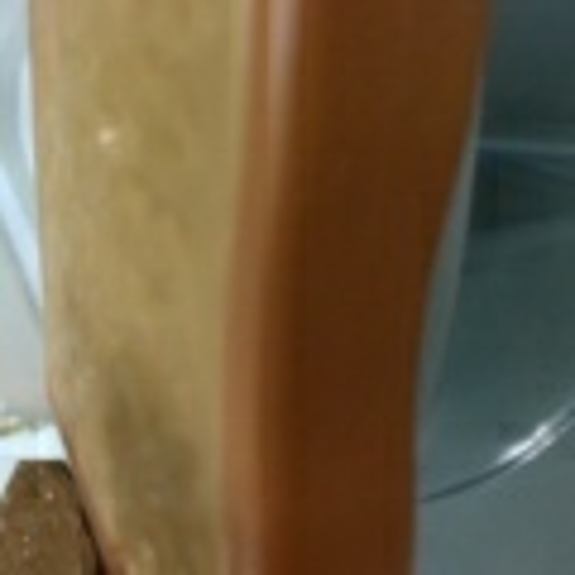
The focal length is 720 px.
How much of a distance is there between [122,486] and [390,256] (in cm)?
4.5

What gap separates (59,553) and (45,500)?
14 millimetres

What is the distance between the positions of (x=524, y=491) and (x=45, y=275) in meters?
0.115

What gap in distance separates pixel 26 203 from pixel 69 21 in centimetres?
7.6

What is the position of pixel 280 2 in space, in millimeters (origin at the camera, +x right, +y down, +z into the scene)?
(-1, -15, 35)

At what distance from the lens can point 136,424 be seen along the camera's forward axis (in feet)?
0.217

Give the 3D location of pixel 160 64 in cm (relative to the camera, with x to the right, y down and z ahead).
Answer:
(-1.0, -1.7, 5.1)

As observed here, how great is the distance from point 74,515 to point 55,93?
3.54 inches

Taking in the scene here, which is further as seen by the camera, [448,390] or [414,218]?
[448,390]

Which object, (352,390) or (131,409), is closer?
(352,390)

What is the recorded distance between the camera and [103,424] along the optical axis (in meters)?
0.078

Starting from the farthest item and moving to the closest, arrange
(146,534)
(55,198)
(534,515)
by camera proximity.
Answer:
(534,515), (55,198), (146,534)

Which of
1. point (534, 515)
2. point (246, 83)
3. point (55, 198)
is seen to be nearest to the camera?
point (246, 83)

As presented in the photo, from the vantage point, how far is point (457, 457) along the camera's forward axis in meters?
0.172

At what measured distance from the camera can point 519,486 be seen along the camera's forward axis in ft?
0.543

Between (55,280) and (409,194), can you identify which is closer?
(409,194)

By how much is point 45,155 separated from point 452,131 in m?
0.069

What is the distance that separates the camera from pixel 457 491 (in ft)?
0.577

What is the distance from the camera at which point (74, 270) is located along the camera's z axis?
0.278ft

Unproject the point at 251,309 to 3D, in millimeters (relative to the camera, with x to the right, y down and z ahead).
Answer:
(-3, 0, 42)

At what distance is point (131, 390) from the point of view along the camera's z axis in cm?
6.7

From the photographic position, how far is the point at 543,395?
0.156 metres

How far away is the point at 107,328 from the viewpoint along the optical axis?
0.073 metres
